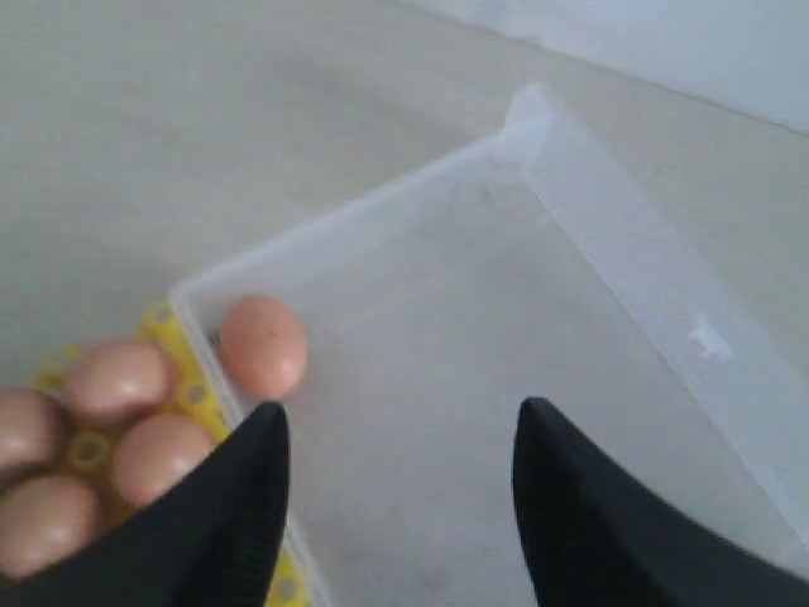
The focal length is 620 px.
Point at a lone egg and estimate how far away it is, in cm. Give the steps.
Pixel: (264, 344)
Opposite edges: (218, 349), (307, 349)
Apparent size = 307 - 218 = 89 px
True size ~ 4.4 cm
Distance from the camera = focal length * true size / apparent size = 620 * 4.4 / 89 = 30.7 cm
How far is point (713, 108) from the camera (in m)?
0.465
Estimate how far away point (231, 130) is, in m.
0.423
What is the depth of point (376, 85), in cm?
45.1
